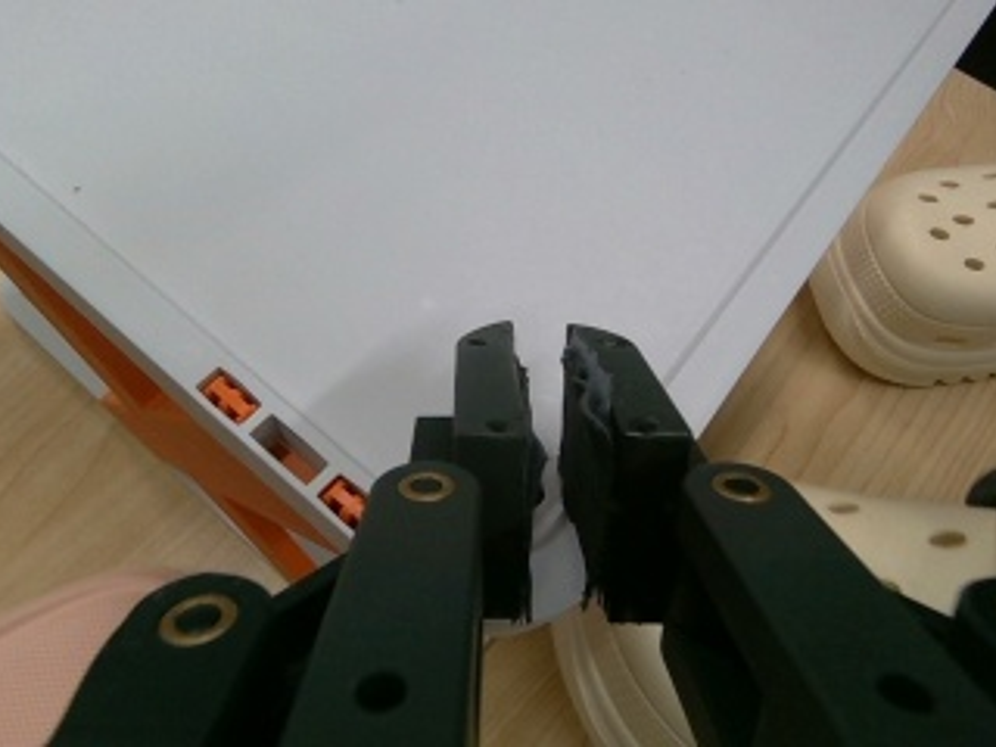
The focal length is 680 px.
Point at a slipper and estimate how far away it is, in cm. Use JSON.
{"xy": [969, 281], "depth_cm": 28.4}
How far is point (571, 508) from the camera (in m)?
0.090
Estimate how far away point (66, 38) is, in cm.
12.9
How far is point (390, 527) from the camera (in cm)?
6.6
